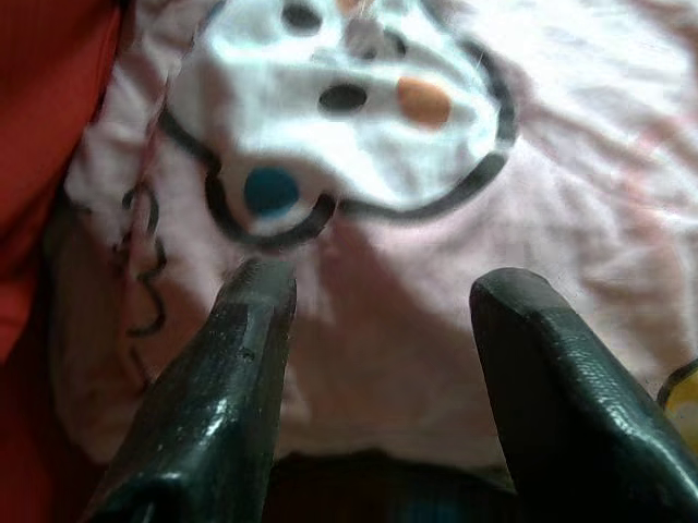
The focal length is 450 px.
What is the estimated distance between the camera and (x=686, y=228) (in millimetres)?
193

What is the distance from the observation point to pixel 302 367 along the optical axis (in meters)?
0.21

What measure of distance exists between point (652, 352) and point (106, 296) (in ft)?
0.95

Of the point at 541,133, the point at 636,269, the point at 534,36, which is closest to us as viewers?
the point at 636,269

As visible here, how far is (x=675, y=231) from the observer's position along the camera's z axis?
7.61 inches

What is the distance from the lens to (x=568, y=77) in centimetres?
23.9

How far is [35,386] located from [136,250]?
150 mm

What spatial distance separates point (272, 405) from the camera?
0.07m

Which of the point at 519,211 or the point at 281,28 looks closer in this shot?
the point at 519,211

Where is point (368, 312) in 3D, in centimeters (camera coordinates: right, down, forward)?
(0.8, 2.4, 19.6)

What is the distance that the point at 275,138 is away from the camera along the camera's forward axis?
209 mm

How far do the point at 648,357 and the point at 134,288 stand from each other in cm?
24.0

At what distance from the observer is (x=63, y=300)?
279 millimetres

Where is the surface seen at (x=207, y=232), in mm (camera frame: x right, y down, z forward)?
(-68, -12, 214)

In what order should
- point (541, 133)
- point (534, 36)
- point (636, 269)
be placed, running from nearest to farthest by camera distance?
point (636, 269), point (541, 133), point (534, 36)

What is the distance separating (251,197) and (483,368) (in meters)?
0.14

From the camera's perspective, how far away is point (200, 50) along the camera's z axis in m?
0.23

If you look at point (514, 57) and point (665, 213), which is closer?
point (665, 213)

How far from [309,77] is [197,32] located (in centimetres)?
7.1

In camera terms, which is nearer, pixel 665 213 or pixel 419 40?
pixel 665 213

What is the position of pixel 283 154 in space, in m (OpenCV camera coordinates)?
(-0.031, -0.049, 0.207)

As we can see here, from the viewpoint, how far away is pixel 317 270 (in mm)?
200

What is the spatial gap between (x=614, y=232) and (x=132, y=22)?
32.8 centimetres
